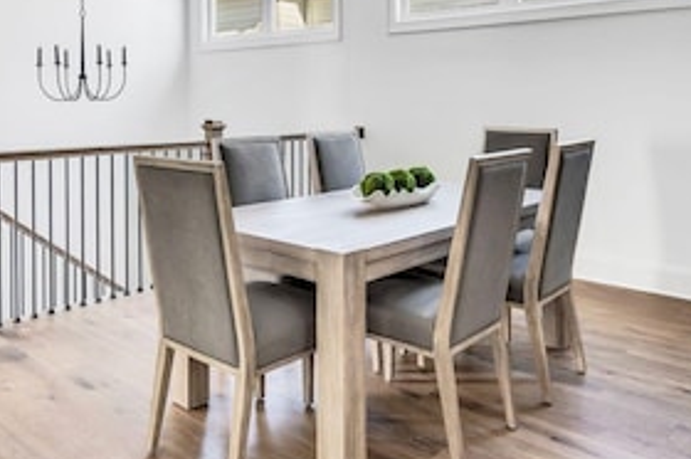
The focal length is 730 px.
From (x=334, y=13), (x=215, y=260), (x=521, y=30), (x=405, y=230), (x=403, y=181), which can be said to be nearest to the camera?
(x=215, y=260)

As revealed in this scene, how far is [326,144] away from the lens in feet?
12.3

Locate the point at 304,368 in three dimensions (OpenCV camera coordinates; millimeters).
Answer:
(-173, 522, 2887)

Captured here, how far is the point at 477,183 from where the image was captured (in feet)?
7.44

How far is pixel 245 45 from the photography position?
6.36 meters

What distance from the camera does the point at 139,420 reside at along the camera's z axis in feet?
8.69

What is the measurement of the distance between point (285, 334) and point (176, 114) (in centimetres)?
505

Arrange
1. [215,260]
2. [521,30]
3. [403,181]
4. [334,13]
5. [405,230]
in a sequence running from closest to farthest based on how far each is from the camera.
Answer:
[215,260]
[405,230]
[403,181]
[521,30]
[334,13]

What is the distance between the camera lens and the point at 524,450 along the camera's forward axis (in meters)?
2.60

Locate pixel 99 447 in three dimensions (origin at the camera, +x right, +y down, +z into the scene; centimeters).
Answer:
(-82, 72, 244)

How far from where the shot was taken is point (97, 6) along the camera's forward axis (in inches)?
238

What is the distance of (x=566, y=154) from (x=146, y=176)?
1.56m

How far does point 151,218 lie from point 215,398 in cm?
94

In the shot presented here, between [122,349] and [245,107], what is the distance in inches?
139

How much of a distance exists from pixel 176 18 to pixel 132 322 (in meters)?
4.00

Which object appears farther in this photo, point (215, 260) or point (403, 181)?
point (403, 181)

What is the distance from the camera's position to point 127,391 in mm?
2889

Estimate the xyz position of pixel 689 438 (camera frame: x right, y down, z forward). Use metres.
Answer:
(1.13, 0.68, 2.73)

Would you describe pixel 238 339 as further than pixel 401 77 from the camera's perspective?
No

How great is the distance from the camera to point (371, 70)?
5.38 meters

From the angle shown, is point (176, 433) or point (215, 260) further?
point (176, 433)

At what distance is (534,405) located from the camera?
2.92m

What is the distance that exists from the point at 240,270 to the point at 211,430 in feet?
2.57
